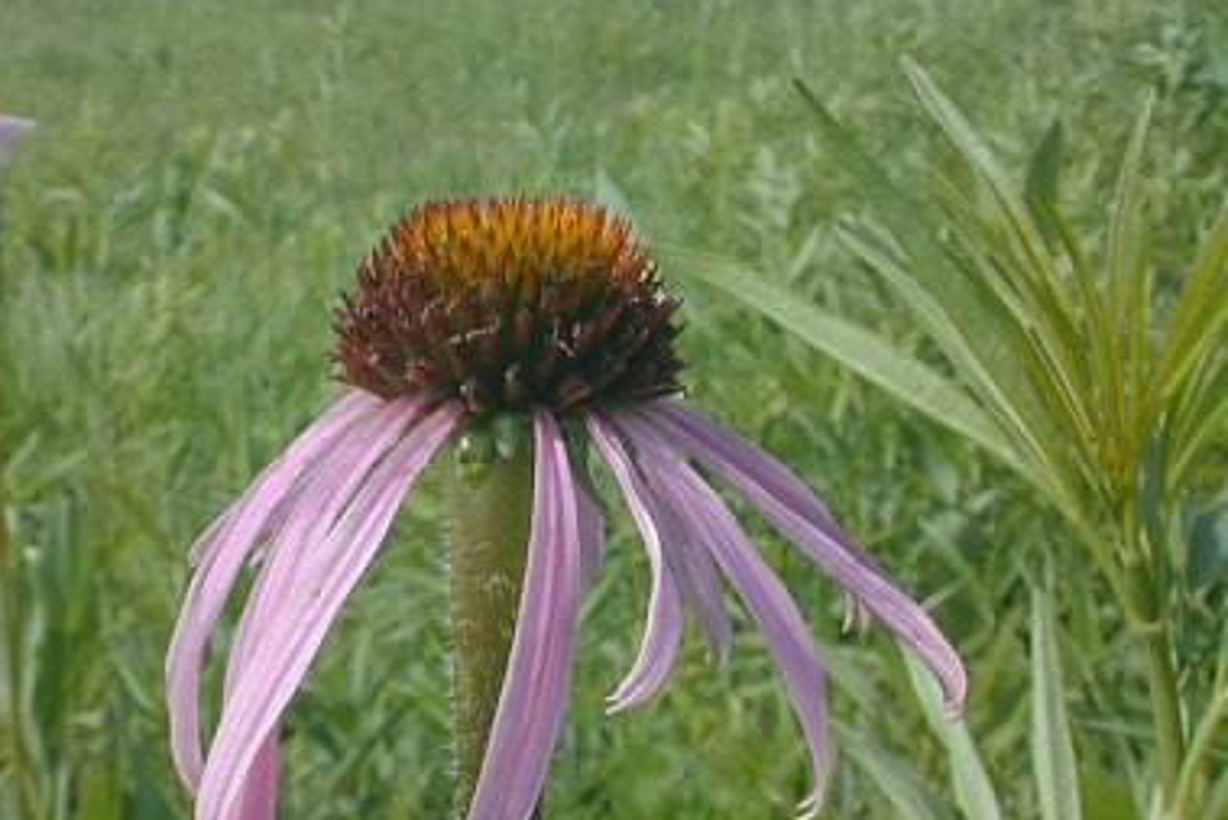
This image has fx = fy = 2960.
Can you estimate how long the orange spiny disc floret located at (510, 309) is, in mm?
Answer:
Estimated 33 millimetres.
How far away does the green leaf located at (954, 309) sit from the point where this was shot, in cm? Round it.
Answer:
It's about 27 centimetres away.
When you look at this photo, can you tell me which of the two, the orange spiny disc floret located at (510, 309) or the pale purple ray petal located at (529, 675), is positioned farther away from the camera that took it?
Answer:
the orange spiny disc floret
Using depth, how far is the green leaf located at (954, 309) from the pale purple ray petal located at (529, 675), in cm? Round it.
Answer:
I'd say 6 centimetres.
